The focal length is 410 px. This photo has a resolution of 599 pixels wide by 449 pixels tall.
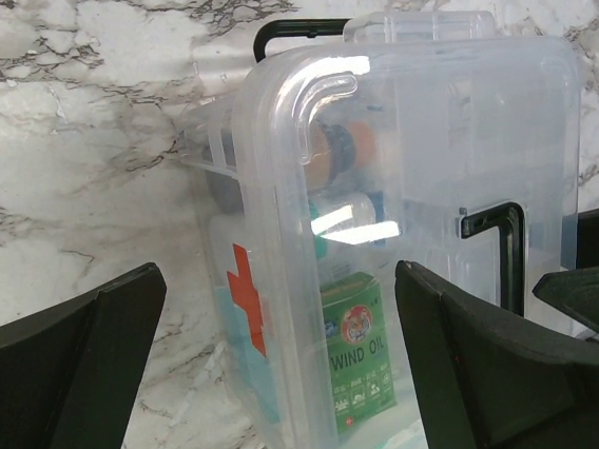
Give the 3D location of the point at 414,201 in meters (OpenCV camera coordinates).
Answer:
(0.043, -0.009, 0.155)

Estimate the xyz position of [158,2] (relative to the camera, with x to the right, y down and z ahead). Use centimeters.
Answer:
(-7.5, -11.8, 21.7)

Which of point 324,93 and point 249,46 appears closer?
point 324,93

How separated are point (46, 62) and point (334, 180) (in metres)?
0.161

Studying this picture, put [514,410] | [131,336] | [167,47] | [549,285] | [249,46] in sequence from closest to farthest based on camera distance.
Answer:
[514,410] < [131,336] < [549,285] < [167,47] < [249,46]

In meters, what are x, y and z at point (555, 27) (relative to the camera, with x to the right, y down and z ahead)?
(0.246, -0.189, 0.391)

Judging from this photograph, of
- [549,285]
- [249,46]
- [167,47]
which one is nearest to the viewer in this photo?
[549,285]

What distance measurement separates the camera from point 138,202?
0.754 ft

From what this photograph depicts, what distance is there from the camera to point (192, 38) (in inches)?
9.00

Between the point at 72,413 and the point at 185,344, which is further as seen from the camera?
the point at 185,344

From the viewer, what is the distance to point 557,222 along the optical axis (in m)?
0.207

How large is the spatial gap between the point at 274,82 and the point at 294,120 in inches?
0.49

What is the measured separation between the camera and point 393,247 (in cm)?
15.5

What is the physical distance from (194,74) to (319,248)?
0.483 feet

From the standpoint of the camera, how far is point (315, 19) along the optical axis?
0.868 ft

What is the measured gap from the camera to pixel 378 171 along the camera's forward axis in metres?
0.144

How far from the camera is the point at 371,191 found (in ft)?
0.474

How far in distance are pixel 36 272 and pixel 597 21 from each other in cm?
55.0

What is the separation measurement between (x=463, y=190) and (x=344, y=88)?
0.230 feet

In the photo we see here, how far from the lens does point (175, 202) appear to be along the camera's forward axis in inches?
9.44

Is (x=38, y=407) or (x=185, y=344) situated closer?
(x=38, y=407)

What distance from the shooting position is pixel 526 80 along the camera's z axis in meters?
0.174
